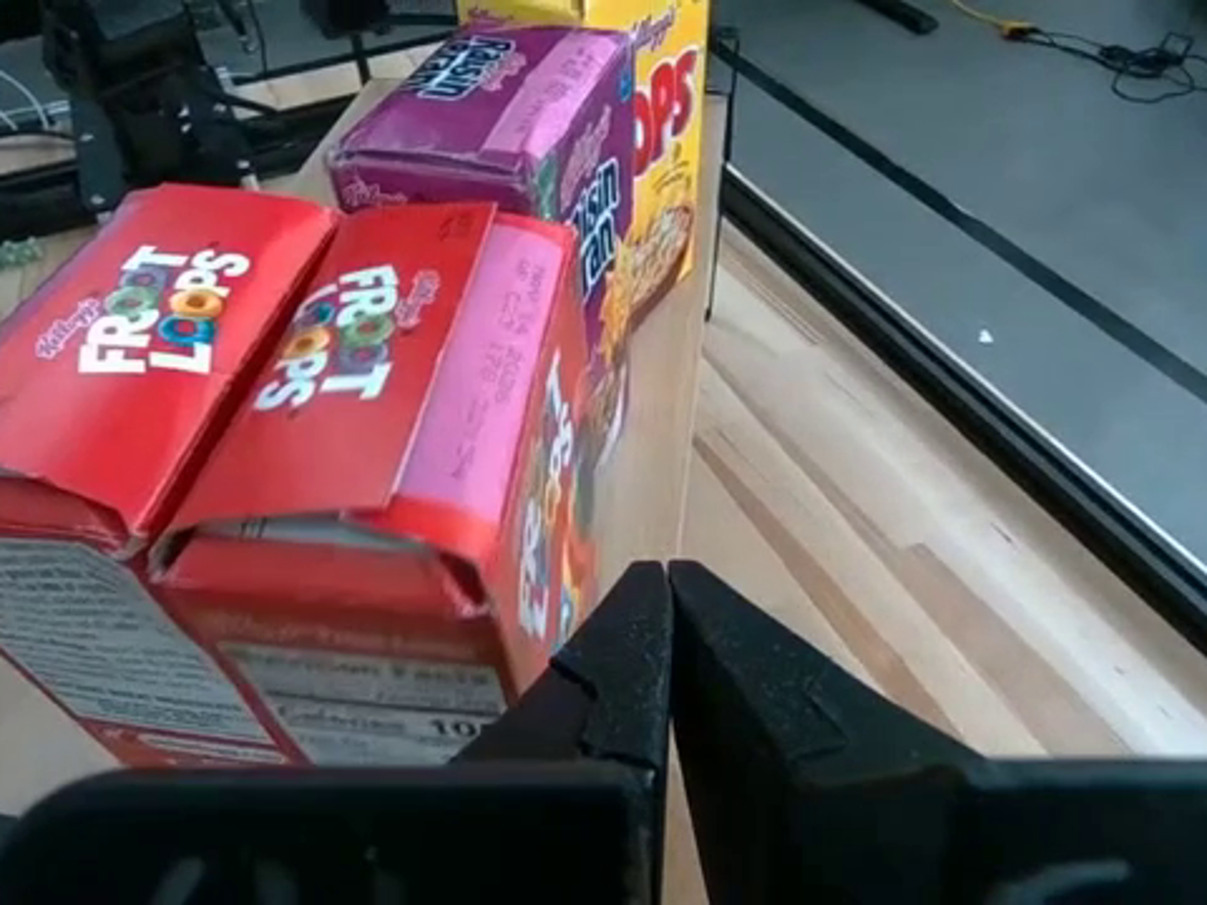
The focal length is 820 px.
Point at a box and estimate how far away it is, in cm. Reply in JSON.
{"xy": [13, 488], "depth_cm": 9.8}
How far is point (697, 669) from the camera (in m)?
0.083
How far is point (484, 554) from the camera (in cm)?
8.8
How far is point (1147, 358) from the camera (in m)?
1.774
